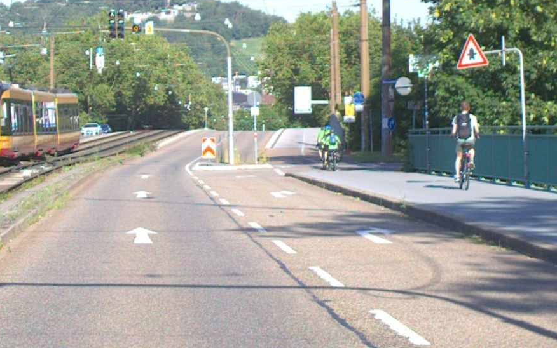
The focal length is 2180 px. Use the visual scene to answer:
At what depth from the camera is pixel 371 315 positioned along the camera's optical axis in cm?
1850

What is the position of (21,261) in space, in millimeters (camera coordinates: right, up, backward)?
(-3026, -1025, -25616)

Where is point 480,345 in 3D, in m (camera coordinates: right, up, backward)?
(1.47, -1.24, -15.94)

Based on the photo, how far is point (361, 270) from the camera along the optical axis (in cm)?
2431

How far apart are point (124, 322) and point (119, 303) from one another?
1.98 metres

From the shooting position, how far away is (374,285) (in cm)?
2213

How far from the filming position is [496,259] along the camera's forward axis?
26.7 m

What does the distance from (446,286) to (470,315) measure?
330cm

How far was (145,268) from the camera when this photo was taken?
79.9 feet

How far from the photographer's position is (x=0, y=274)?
76.1 feet

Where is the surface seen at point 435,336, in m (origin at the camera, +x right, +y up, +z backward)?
(1.19, -1.22, -16.59)

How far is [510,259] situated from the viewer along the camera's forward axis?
2686 centimetres

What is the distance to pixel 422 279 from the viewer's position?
22.9 meters

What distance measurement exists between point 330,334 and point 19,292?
4697 millimetres

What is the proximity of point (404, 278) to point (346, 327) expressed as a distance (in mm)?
6203

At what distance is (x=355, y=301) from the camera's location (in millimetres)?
20046
